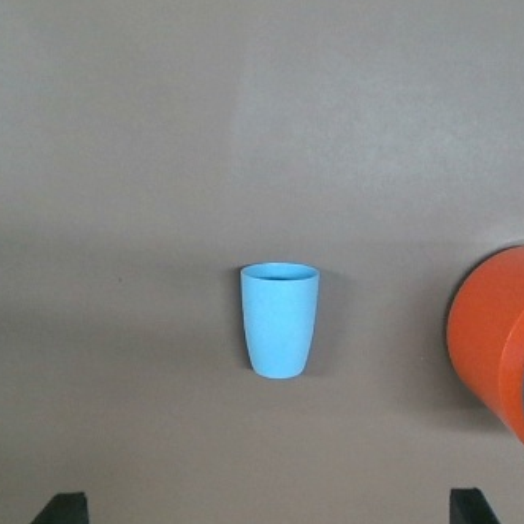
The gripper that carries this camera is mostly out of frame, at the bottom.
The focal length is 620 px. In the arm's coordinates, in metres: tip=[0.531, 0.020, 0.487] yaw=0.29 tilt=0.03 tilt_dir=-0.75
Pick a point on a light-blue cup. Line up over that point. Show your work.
Light-blue cup: pixel (277, 290)
Going straight down, the gripper lands at: (288, 265)
Offset right in the image ≈ -0.010 m
Offset up in the image ≈ -0.016 m
Image right, in the arm's axes = (cos(yaw), sin(yaw)) = (cos(0.29), sin(0.29)) = (0.958, 0.286)
Image up, in the arm's axes = (-sin(yaw), cos(yaw)) = (-0.286, 0.958)
Move = offset right × image right + offset up × image up = -0.010 × (0.958, 0.286) + (-0.016) × (-0.286, 0.958) = (-0.005, -0.018) m
Target = tip + move = (0.531, 0.020) + (-0.005, -0.018) = (0.526, 0.002) m
Distance to move = √((-0.005)² + (-0.018)²) = 0.019 m
Already lined up (within 0.02 m)? 0.019 < 0.02, so yes
